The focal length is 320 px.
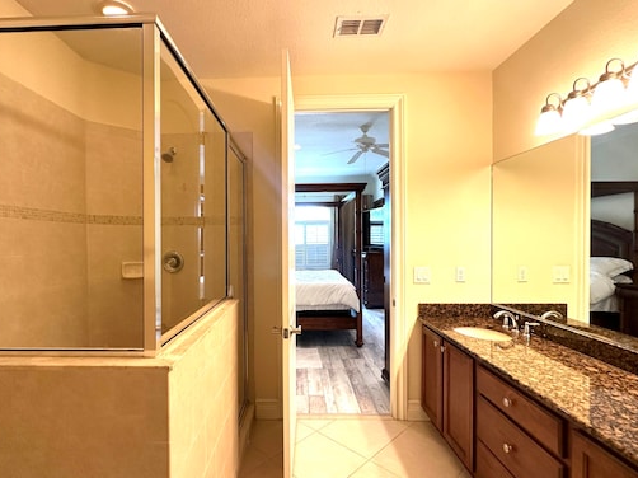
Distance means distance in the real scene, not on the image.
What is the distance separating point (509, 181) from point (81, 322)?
298 centimetres

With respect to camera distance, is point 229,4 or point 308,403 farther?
point 308,403

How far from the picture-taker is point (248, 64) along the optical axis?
2170mm

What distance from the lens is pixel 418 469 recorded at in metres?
1.92

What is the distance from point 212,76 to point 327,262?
21.9 feet

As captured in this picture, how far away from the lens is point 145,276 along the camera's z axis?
931 millimetres

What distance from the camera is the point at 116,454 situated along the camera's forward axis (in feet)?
2.72

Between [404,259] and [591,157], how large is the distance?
1118mm

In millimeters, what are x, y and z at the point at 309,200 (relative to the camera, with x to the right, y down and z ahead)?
(-293, -958, 8048)

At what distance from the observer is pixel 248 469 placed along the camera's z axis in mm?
1834

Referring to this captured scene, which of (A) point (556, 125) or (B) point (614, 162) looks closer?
(B) point (614, 162)

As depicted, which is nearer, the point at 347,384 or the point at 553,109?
the point at 553,109

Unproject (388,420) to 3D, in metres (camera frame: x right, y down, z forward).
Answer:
(0.49, 1.33, 2.41)

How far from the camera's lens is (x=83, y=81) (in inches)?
78.7

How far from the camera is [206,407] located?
1172 millimetres

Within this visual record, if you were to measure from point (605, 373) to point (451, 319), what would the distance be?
914 millimetres

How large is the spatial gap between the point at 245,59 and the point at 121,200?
50.0 inches

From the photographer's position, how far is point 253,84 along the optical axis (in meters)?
2.35

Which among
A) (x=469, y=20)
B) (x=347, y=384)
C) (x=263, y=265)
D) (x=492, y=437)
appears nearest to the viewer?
(x=492, y=437)

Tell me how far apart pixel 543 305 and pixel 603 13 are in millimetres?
1514

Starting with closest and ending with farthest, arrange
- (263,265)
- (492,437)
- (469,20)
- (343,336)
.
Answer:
(492,437)
(469,20)
(263,265)
(343,336)

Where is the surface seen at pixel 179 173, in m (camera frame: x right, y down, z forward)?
(-0.87, -0.41, 1.93)

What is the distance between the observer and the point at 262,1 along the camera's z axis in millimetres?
1613
